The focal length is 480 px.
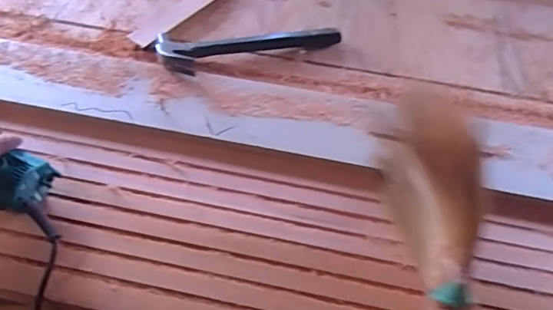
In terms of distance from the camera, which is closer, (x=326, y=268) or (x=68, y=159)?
(x=326, y=268)

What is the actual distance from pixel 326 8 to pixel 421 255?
0.555 meters

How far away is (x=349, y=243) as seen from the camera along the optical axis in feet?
2.069

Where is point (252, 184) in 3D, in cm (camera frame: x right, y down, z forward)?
(-3.5, 4.2, 68.2)

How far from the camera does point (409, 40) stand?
3.001ft

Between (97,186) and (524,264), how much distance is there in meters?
0.583

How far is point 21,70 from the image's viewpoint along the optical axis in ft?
2.536

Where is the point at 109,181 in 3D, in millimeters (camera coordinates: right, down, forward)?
(-237, 38, 675)

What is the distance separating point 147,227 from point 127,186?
0.241 feet

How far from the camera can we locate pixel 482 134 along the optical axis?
2.318ft

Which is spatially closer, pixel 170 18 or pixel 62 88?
pixel 62 88

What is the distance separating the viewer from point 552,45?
910 millimetres

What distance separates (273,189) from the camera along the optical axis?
2.230 ft

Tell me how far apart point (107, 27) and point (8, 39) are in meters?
0.167

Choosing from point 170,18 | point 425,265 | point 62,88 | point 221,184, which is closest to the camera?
point 425,265

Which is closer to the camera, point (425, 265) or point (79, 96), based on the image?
point (425, 265)

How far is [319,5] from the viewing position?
96.3 centimetres

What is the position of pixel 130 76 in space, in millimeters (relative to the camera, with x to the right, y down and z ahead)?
(-238, -129, 781)

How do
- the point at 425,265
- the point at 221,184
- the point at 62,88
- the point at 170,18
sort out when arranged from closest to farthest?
the point at 425,265
the point at 221,184
the point at 62,88
the point at 170,18

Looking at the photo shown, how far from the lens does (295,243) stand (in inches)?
24.75

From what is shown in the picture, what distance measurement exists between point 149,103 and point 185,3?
0.895 ft

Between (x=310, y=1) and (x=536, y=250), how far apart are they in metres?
0.616

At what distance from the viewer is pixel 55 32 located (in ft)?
2.847
